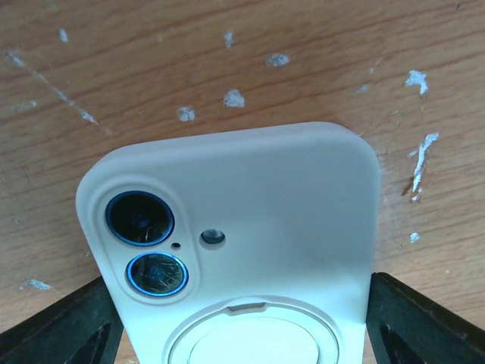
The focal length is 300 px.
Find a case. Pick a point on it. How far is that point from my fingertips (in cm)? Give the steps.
Where the fingertips would meet: at (244, 291), depth ≈ 9.5 cm
Case: at (265, 189), depth ≈ 7.4 cm
Ahead = object depth - fingertip depth = 7.4 - 9.5 = -2.1 cm
Right of the fingertips ≈ 0.5 cm
Down from the fingertips ≈ -3.3 cm
Total distance = √(ahead² + right² + down²) = √((-2.1)² + 0.5² + (-3.3)²) = 3.9 cm
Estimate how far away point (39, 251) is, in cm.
8.9
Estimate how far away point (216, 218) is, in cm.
7.6
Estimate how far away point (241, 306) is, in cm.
9.0
